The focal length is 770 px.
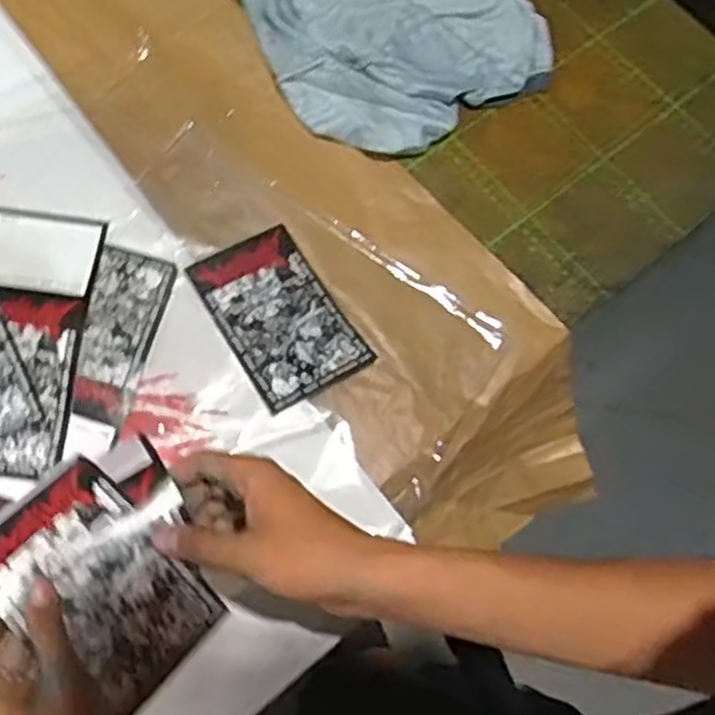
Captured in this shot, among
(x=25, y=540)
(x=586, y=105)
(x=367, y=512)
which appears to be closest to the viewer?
(x=25, y=540)

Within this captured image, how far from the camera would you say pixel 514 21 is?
2.438 ft

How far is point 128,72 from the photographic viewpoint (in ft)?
2.209

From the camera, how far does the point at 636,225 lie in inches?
28.44

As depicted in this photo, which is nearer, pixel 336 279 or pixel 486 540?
pixel 336 279

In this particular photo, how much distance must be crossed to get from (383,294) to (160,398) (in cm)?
20.3

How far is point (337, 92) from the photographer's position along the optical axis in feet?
2.227

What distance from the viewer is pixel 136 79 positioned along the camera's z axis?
0.673 m

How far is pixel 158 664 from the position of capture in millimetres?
459

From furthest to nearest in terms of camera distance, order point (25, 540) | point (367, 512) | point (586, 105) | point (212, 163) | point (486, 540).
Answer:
1. point (486, 540)
2. point (586, 105)
3. point (212, 163)
4. point (367, 512)
5. point (25, 540)

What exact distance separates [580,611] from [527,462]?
31.3cm

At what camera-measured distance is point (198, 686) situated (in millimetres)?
534

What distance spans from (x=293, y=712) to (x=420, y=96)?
1.641 feet

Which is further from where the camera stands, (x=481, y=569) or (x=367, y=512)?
(x=367, y=512)

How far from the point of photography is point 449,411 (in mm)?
644

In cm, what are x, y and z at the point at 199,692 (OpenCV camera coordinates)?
(-10.8, 22.0, 53.3)

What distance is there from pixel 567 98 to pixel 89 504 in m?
0.561

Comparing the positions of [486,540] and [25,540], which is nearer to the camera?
[25,540]

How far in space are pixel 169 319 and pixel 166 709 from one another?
10.80 inches

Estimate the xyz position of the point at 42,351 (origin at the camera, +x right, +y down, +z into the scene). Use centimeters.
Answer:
(-24.3, -0.5, 56.7)

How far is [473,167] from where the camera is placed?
70.8cm

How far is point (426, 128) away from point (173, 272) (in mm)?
260

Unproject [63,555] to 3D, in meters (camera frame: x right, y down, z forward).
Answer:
(-0.177, 0.118, 0.456)
